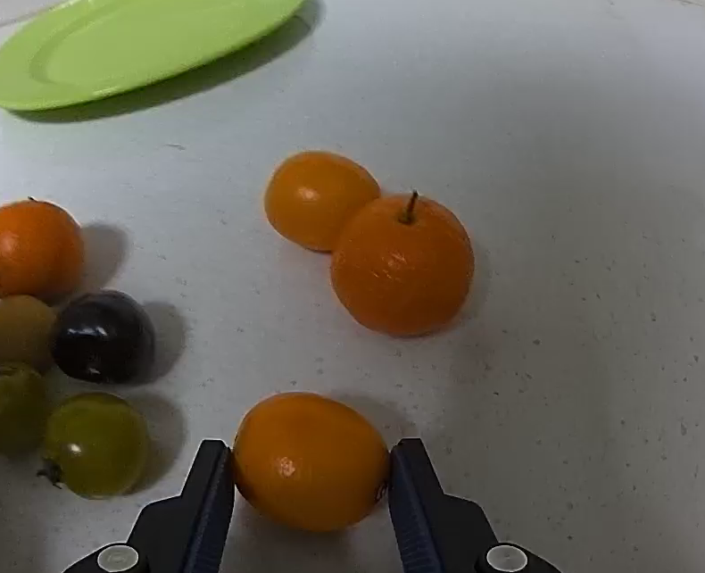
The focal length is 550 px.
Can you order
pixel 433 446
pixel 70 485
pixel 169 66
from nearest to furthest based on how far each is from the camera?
pixel 70 485 < pixel 433 446 < pixel 169 66

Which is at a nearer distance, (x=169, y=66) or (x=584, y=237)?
(x=584, y=237)

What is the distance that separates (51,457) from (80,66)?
267 millimetres

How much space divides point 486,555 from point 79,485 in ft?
0.320

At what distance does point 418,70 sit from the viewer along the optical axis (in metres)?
0.262

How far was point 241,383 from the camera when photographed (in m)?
0.153

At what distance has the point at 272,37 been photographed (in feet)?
0.978

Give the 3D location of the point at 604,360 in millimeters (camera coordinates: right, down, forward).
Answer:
(76, 21, 152)

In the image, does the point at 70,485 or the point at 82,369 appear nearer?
the point at 70,485

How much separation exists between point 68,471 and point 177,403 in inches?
1.57

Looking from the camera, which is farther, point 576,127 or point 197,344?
point 576,127

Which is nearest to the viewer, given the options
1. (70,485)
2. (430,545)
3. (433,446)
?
(430,545)

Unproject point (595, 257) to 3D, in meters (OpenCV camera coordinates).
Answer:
(0.085, -0.010, 0.178)

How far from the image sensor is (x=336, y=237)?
16.9 cm

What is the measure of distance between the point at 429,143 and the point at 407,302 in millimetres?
103

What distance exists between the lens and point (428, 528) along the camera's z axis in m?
0.085

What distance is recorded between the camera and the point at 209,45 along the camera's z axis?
11.12 inches

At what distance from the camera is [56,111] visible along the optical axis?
10.51 inches

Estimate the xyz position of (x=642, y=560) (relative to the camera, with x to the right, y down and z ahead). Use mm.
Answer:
(75, 68, 114)

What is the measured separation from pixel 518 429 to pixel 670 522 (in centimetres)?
5.1

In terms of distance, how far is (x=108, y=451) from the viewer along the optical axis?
0.388 feet

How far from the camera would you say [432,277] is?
0.139 meters

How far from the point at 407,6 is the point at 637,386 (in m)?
0.275
